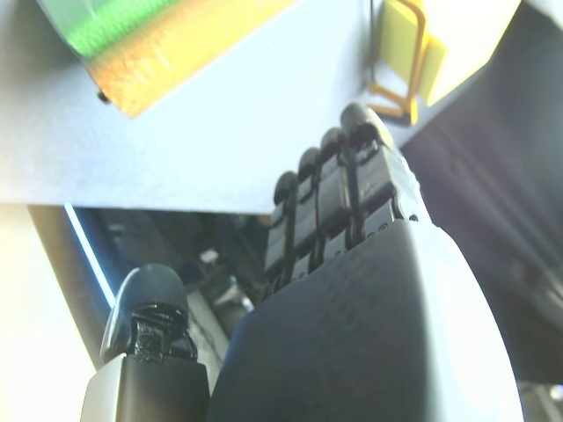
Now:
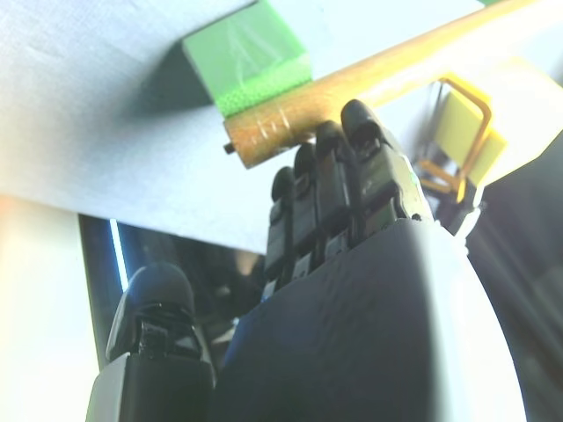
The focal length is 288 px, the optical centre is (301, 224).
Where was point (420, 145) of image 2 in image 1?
[365, 67]
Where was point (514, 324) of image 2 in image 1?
[484, 238]
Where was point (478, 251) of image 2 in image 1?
[447, 174]
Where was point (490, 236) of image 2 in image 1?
[457, 157]
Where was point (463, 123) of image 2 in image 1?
[402, 34]
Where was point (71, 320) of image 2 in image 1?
[45, 305]
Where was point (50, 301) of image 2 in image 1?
[17, 292]
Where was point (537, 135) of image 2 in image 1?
[481, 37]
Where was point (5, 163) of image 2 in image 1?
out of view
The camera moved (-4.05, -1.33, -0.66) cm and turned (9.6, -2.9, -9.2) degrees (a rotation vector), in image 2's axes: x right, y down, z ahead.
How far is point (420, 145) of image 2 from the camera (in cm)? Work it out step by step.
Same point in image 1: (365, 67)
Lens distortion: small
Without the rotation = (365, 67) rotated by (-9.6, 2.9, 9.2) degrees = (395, 135)
Disparity in x = 395 - 420 = -25 px
Pixels from centre = 395 - 301 = 94 px
Depth = (focal length · move right - pixels from centre · move ahead) / disparity = (288 · (-4.05) - 94 · (-0.66)) / (-25) = (-1166.4 - (-62.04)) / (-25) = -1104.36 / (-25) = 44.2 cm
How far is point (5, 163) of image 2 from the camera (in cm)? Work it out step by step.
Same point in image 1: out of view, so can't triangulate
Depth by eye ≈ 20.0 cm
